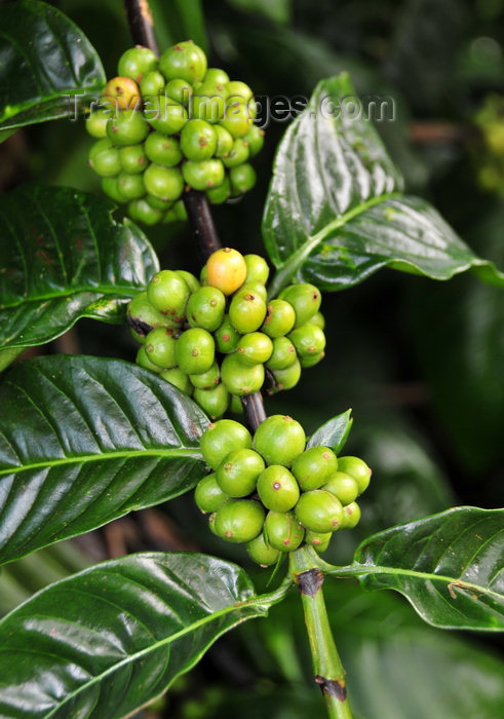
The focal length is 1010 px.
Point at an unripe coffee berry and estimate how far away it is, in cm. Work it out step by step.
Position in the image: (239, 472)
Endpoints: (225, 491), (255, 452)
Span in pixels = √((255 - 225)² + (491 - 452)²) = 49 px
Actual span ≈ 1.3 cm
Depth = focal length · actual span / span in pixels = 1010 · 1.3 / 49 = 26.8 cm
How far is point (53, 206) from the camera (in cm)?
32.8
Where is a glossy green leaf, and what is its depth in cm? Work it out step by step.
Position in the image: (333, 432)
Endpoints: (307, 448), (352, 419)
Span in pixels = √((352 - 307)² + (448 - 419)²) = 54 px
Actual span ≈ 1.5 cm
Depth = focal length · actual span / span in pixels = 1010 · 1.5 / 54 = 28.1 cm
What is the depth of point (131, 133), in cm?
31.2
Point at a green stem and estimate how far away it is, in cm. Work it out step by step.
Position in the image: (319, 633)
Endpoints: (301, 549), (340, 717)
Span in pixels = √((340 - 301)² + (717 - 549)²) = 172 px
Actual span ≈ 4.7 cm
Depth = focal length · actual span / span in pixels = 1010 · 4.7 / 172 = 27.6 cm
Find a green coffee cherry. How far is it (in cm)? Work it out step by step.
Position in the image: (223, 441)
Endpoints: (202, 454), (245, 427)
Span in pixels = √((245 - 202)² + (454 - 427)²) = 51 px
Actual span ≈ 1.4 cm
Depth = focal length · actual span / span in pixels = 1010 · 1.4 / 51 = 27.7 cm
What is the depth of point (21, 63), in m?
0.32
